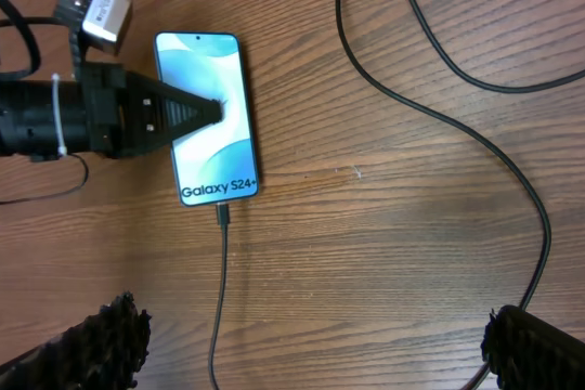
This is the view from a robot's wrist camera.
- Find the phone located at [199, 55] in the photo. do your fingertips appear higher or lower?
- Lower.
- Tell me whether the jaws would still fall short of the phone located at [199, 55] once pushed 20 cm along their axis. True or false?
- True.
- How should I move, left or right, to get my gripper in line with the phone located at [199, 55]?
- left
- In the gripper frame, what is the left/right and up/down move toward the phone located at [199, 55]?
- 11.8 cm to the left; 5.3 cm up.
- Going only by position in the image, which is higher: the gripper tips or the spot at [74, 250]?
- The spot at [74, 250].
